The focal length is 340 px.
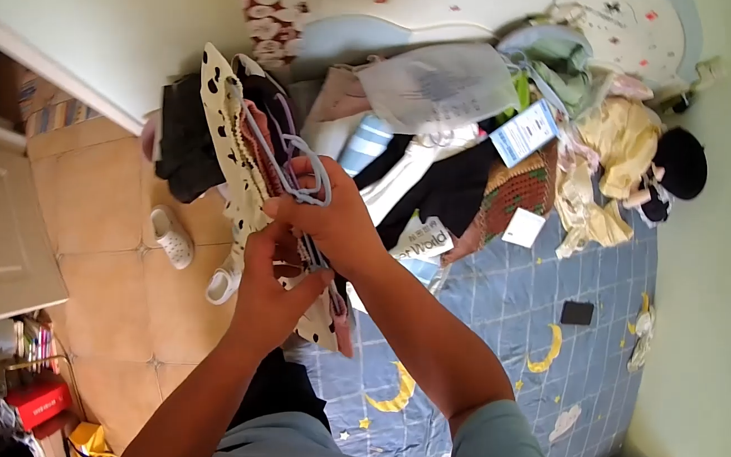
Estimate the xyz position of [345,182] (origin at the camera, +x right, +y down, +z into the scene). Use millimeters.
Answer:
(-20, -47, 353)

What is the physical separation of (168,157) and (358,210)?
0.742 metres

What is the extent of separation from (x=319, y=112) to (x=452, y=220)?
417 millimetres

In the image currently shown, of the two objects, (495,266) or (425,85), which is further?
(495,266)

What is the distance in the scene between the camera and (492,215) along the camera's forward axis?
825 millimetres

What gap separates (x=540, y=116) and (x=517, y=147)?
0.101m

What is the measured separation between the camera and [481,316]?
3.107 feet

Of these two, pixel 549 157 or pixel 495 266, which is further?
pixel 495 266

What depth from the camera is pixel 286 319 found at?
1.082 feet

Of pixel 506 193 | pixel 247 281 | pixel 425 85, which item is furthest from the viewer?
pixel 506 193

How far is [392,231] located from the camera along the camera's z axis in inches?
31.39

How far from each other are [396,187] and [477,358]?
1.506ft

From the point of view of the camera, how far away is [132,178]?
1226 mm

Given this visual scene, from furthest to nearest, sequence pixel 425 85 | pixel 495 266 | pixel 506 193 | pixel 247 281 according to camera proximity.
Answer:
pixel 495 266 → pixel 506 193 → pixel 425 85 → pixel 247 281

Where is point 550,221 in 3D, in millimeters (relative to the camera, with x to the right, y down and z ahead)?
(596, -25, 985)

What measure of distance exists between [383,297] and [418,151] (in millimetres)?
444

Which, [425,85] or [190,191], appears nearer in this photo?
[425,85]

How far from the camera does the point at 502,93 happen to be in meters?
0.668

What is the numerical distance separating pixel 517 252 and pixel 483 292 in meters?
0.162

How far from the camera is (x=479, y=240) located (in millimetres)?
832

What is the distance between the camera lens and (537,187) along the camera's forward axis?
0.869 metres

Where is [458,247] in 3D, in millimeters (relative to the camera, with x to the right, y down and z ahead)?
(232, 45, 827)

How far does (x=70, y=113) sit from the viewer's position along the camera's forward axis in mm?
1151
